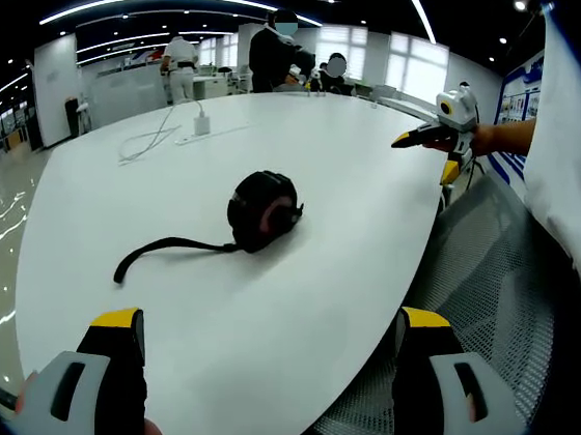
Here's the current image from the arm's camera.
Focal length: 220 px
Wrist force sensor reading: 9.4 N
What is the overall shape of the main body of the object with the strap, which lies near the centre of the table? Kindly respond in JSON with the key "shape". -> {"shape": "rounded"}
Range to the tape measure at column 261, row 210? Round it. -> 23 cm
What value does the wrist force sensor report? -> The wrist force sensor reports 9.4 N.
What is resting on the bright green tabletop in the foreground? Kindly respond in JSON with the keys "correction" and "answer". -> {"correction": "The tabletop is white, not bright green.", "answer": "A dark, compact object with a strap is resting on it."}
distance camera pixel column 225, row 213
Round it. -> 32 cm
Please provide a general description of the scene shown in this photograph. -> The photograph shows an indoor room in which a compact object with a strap rests on a large table, with the yellow-tipped jaws of a gripper visible at the lower edge. Another gripper-like device is held by a hand at the right, and several people are present in the background. Bright windows and linear ceiling lights illuminate the room.
